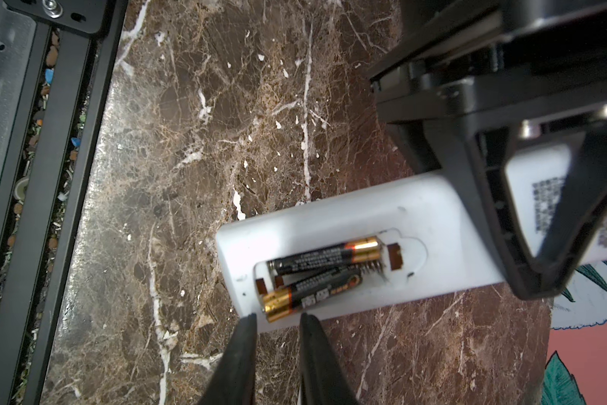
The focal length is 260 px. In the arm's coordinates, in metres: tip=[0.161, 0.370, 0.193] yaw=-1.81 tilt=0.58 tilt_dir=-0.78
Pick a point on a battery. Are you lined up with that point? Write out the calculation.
Battery: pixel (306, 292)
Going straight down, the gripper lands at: (267, 321)
Error right in the picture ≈ 0.015 m
Error up in the picture ≈ 0.010 m
Picture right, in the arm's axes = (cos(yaw), sin(yaw)) = (cos(-1.81), sin(-1.81)) = (-0.237, -0.972)
Picture up, in the arm's axes = (-sin(yaw), cos(yaw)) = (0.972, -0.237)
Move = error right × picture right + error up × picture up = 0.015 × (-0.237, -0.972) + 0.010 × (0.972, -0.237) = (0.006, -0.017) m
Target = tip + move = (0.161, 0.370) + (0.006, -0.017) = (0.167, 0.353) m
Distance to move = √(0.006² + (-0.017)²) = 0.018 m
Lined up (within 0.02 m)? 0.018 < 0.02, so yes
